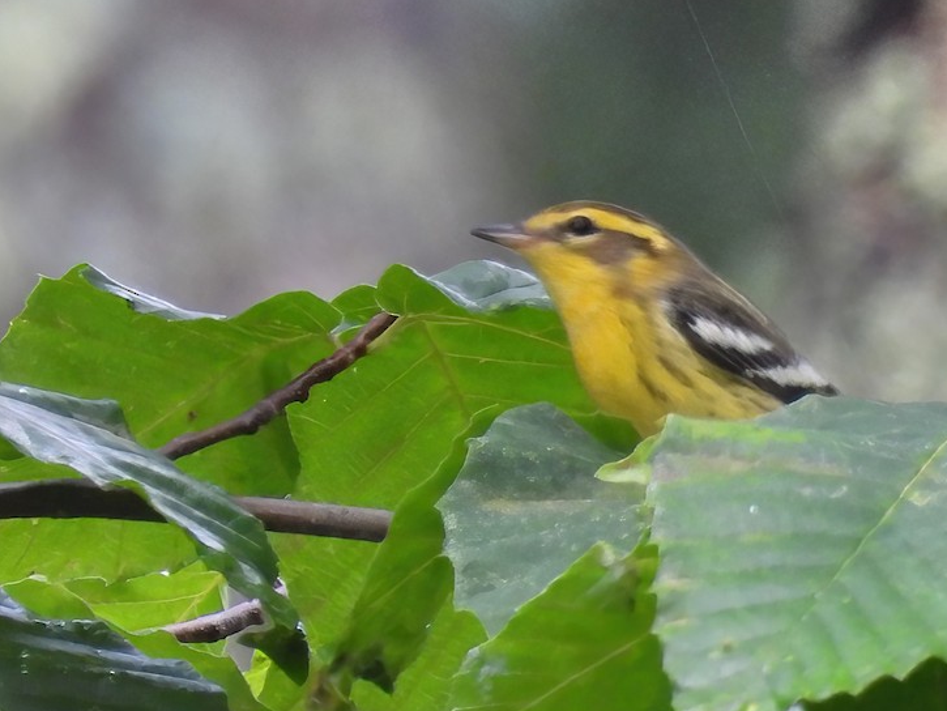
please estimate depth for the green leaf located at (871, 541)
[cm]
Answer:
45.1cm
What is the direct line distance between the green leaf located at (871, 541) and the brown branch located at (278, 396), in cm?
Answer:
24.6cm
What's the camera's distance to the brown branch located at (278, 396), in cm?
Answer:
64.8cm
